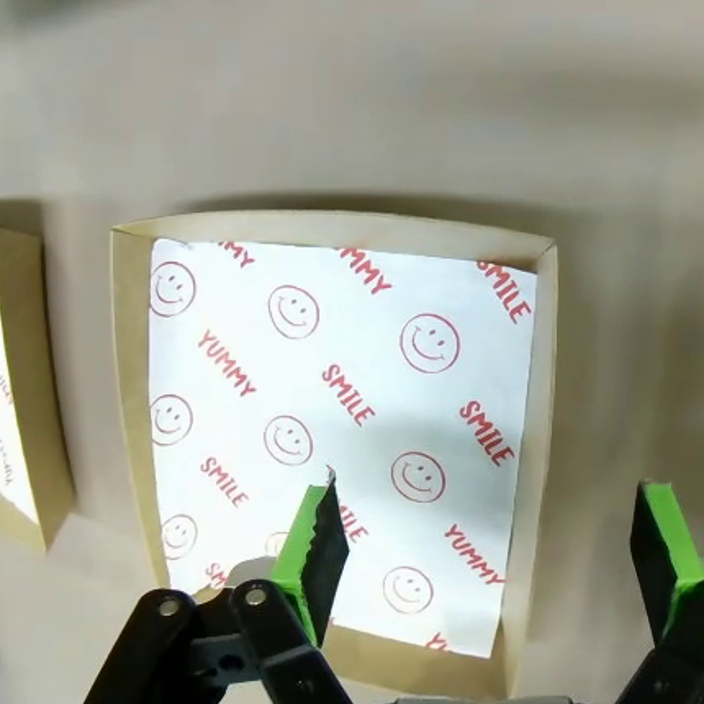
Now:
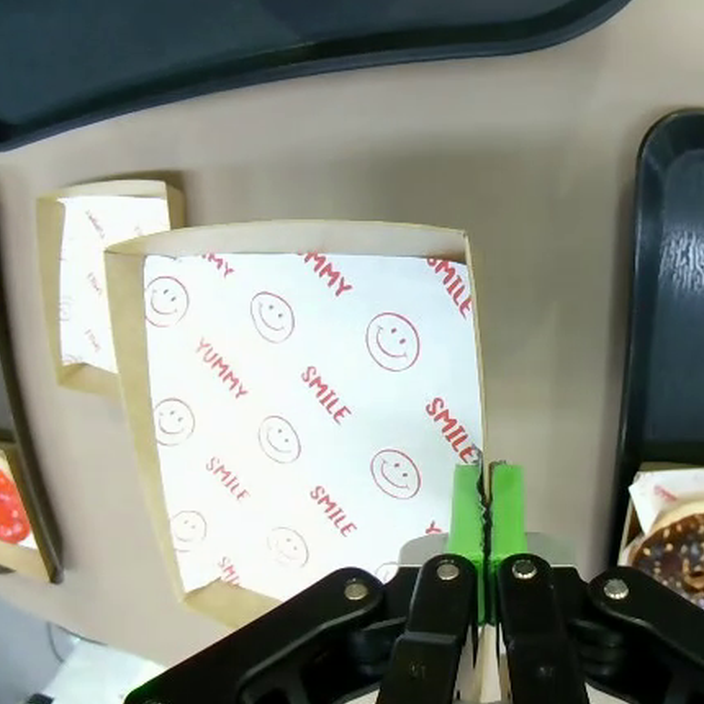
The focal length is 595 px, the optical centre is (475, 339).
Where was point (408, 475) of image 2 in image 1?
moved
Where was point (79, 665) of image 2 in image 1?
out of view
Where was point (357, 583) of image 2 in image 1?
on the gripper
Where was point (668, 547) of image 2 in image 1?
out of view
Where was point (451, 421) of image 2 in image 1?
moved
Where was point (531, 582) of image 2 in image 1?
on the gripper
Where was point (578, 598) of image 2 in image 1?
on the gripper
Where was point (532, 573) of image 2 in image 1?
on the gripper
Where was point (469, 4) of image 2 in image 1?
out of view
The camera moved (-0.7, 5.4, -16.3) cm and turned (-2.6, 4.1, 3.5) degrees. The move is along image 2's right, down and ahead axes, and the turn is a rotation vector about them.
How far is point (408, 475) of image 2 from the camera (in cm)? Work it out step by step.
Same point in image 1: it moved, so can't triangulate
Depth by eye ≈ 17.0 cm
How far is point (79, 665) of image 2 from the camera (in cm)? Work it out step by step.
Same point in image 1: out of view, so can't triangulate
Depth by eye ≈ 59.2 cm
